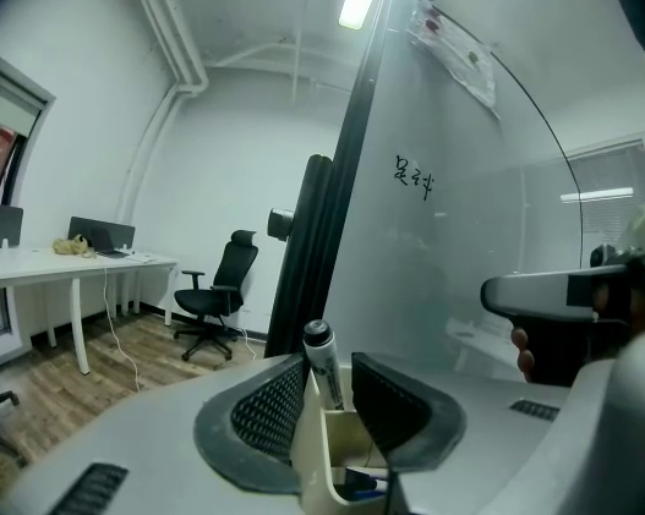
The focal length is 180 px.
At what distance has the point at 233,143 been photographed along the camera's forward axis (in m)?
1.811

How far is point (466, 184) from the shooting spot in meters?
0.176

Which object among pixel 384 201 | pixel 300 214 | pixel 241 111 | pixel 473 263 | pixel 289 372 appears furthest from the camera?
pixel 241 111

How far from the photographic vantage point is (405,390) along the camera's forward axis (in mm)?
57

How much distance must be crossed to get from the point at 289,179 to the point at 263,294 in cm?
129.7

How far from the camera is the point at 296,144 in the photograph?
193.1 cm

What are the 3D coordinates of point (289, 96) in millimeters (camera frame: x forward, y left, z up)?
(1872, 429, 1999)

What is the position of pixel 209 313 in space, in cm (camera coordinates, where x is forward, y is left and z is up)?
(148.8, 101.5, -49.7)

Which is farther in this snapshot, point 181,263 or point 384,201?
point 181,263

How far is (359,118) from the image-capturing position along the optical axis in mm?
146

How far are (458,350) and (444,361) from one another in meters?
0.024

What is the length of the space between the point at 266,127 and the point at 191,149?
2.938ft

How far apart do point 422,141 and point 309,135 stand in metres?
2.226

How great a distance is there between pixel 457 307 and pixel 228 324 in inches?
89.26

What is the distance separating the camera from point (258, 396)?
57mm

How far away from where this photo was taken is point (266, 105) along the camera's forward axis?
1.838m

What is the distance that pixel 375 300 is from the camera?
0.513 ft

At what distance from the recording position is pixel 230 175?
72.29 inches

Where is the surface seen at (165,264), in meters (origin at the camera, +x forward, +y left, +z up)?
(1.628, 1.642, -0.063)

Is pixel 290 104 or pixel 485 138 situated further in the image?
pixel 290 104

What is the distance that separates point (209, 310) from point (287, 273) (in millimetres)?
1728

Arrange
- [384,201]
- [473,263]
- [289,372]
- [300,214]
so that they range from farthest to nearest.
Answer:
1. [473,263]
2. [384,201]
3. [300,214]
4. [289,372]
